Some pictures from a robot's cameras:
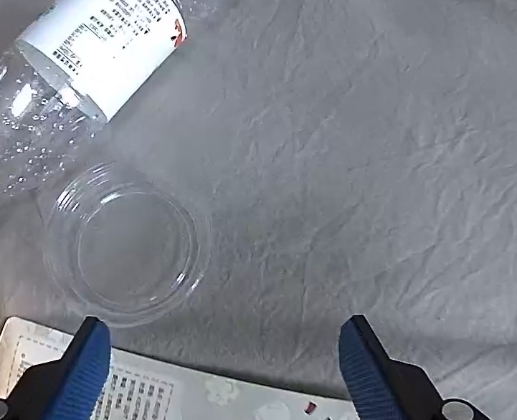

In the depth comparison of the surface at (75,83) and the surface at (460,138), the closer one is the surface at (75,83).
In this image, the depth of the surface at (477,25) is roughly 22 centimeters.
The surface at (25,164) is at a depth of 17 centimeters.
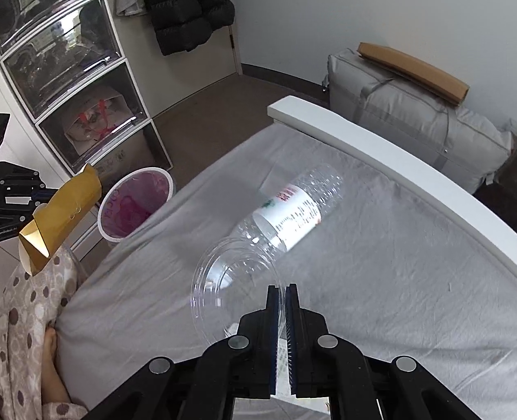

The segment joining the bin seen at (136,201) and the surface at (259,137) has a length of 54 centimeters.
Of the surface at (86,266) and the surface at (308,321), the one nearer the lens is the surface at (308,321).
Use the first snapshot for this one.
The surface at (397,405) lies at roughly 8 centimeters from the camera.
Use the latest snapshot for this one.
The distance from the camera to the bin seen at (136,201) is 78 centimeters.
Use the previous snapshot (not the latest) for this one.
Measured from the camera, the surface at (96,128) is 19 centimeters away.
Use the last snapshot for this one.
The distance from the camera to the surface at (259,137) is 45 centimeters.
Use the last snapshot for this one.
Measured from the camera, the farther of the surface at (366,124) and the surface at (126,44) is the surface at (126,44).
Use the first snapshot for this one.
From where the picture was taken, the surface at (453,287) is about 17 centimeters away.
